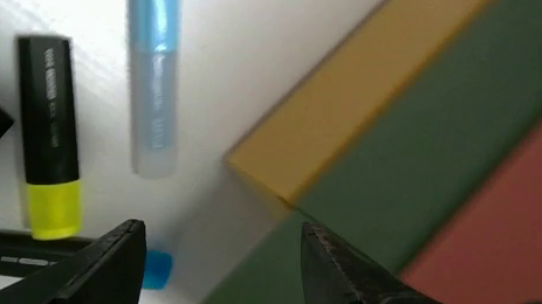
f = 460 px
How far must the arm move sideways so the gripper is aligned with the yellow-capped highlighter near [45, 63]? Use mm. left 88 mm
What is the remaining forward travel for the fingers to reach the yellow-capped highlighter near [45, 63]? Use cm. 9.9 cm
